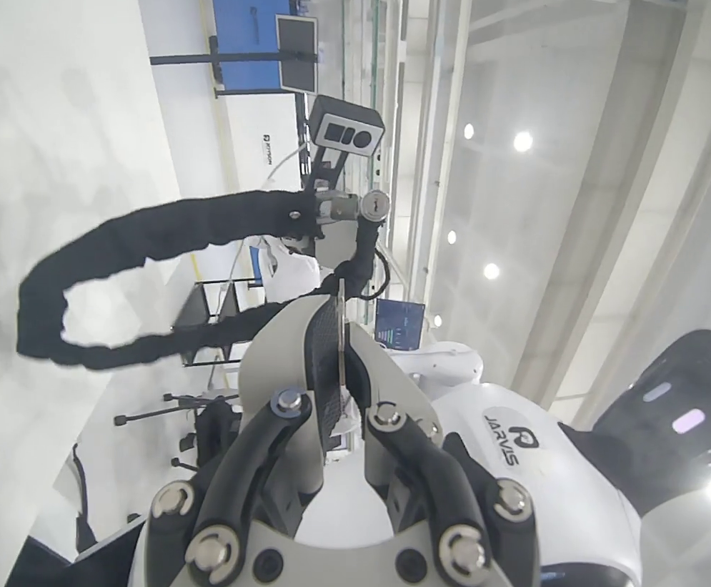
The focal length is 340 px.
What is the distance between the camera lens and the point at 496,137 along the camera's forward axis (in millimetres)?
4161

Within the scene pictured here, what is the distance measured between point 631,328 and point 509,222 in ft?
6.427

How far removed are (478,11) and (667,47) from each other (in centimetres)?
195.9

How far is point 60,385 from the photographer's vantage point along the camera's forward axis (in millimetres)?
278

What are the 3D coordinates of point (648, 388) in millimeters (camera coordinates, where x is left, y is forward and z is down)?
(-410, 466, 131)

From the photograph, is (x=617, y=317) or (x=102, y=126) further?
(x=617, y=317)

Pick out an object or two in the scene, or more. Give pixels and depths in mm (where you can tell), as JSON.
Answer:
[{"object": "blue panel", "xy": [254, 23], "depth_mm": 3291}, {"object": "key", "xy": [341, 299]}]

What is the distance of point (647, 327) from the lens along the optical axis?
3.920 meters

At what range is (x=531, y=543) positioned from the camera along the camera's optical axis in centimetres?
6.3

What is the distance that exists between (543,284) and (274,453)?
15.023 feet

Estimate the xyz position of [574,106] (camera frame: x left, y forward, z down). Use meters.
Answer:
(-2.183, 3.521, -1.869)

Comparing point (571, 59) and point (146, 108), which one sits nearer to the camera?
point (146, 108)

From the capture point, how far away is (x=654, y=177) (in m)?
3.344

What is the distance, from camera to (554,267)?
13.272ft

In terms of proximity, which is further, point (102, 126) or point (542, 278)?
point (542, 278)

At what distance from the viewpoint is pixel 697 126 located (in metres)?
3.174

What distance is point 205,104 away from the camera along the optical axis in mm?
3307

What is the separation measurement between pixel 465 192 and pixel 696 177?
2.299 m
